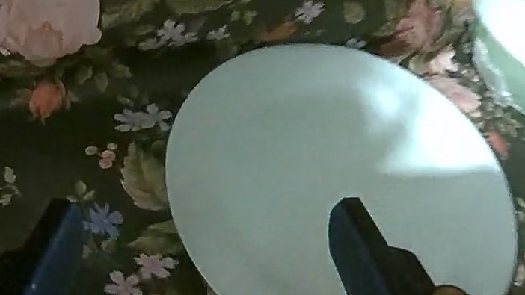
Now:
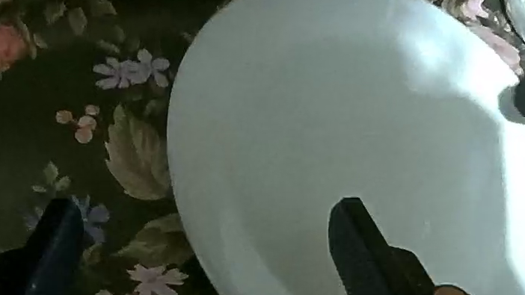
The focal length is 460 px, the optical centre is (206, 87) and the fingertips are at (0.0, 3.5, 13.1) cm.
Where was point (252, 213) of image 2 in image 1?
[230, 222]
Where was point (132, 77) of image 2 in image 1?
[142, 123]
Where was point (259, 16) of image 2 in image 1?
[242, 76]
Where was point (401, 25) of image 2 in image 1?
[362, 81]
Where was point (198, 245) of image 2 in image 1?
[188, 242]
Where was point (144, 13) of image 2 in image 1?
[153, 75]
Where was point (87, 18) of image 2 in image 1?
[108, 79]
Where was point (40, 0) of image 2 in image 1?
[74, 65]
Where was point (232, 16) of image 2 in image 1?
[220, 76]
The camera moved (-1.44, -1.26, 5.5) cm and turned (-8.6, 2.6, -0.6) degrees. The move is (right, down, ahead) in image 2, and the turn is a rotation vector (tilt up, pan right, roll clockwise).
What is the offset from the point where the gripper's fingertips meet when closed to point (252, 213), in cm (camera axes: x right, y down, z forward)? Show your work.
Match in image 1: (230, 222)
Lens distortion: small
Without the rotation = (230, 222) rotated by (8.6, -2.6, 0.6) degrees = (208, 150)
Disparity in y = 150 - 213 = -63 px
Pixels from centre = 150 - 87 = 63 px
Depth = (focal length * move down - pixels from centre * move ahead) / disparity = (460 * (-1.26) - 63 * 5.5) / (-63) = (-579.6 - 346.5) / (-63) = -926.1 / (-63) = 14.7 cm
Right of the camera = (x - centre x) * depth / focal length = (252 - 206) * 14.7 / 460 = 1.5 cm
Down from the camera = (y - centre y) * depth / focal length = (213 - 87) * 14.7 / 460 = 4.0 cm
Offset = (right, down, depth) - fingertips = (1.5, 4.0, 14.7) - (0.0, 3.5, 13.1) = (1.5, 0.5, 1.6) cm
Would closing now pinch that exact spot? maybe
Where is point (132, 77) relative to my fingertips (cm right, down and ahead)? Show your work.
Match in image 1: (142, 123)
Lens distortion: small
Without the rotation = (142, 123) rotated by (8.6, -2.6, 0.6) degrees = (121, 53)
Disparity in y = 53 - 77 = -24 px
Pixels from centre = 53 - 87 = -34 px
Depth = (focal length * move down - pixels from centre * move ahead) / disparity = (460 * (-1.26) - (-34) * 5.5) / (-24) = (-579.6 - (-187)) / (-24) = -392.6 / (-24) = 16.4 cm
Right of the camera = (x - centre x) * depth / focal length = (132 - 206) * 16.4 / 460 = -2.6 cm
Down from the camera = (y - centre y) * depth / focal length = (77 - 87) * 16.4 / 460 = -0.4 cm
Offset = (right, down, depth) - fingertips = (-2.6, -0.4, 16.4) - (0.0, 3.5, 13.1) = (-2.6, -3.9, 3.3) cm
Would closing now pinch that exact spot? no
